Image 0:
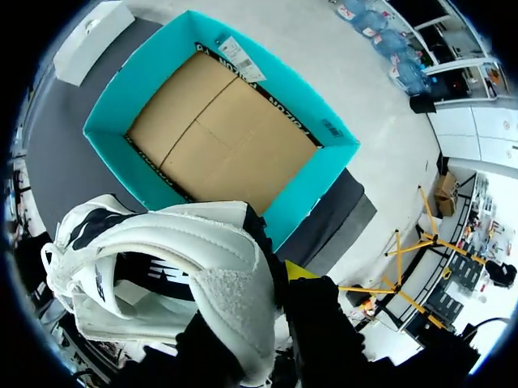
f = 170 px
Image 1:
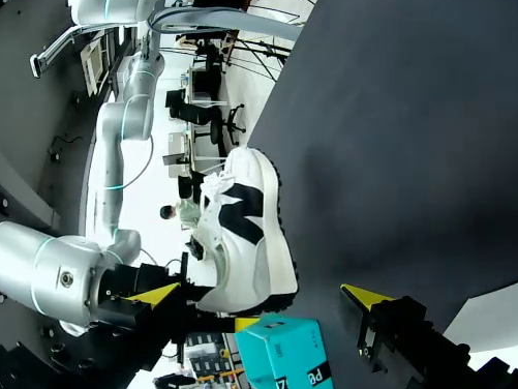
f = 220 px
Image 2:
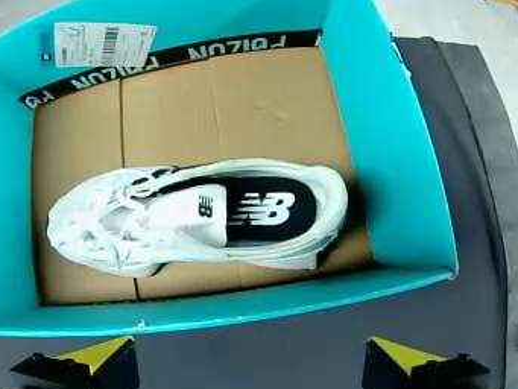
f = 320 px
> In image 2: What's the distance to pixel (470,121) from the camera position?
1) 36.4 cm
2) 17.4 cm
1
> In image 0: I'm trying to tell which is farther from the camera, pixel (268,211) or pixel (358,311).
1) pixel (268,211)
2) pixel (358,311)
2
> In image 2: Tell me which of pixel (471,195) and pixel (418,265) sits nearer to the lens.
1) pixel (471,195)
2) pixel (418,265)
2
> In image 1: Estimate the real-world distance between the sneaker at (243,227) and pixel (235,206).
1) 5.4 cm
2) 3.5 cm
2
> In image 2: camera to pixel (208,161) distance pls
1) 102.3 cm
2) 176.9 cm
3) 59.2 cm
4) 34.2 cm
4
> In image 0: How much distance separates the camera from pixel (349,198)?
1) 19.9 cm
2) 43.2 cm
2
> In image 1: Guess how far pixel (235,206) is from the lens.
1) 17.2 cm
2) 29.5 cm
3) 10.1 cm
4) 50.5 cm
2
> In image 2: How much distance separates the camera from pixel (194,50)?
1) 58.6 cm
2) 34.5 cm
2
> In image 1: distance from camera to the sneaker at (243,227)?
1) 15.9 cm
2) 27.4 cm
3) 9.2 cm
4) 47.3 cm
2
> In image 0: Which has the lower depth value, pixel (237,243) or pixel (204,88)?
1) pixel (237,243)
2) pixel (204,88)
1
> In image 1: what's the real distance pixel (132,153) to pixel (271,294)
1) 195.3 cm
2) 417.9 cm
2
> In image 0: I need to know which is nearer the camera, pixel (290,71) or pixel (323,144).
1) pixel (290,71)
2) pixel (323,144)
1
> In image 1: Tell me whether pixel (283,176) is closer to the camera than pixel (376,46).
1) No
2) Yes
1
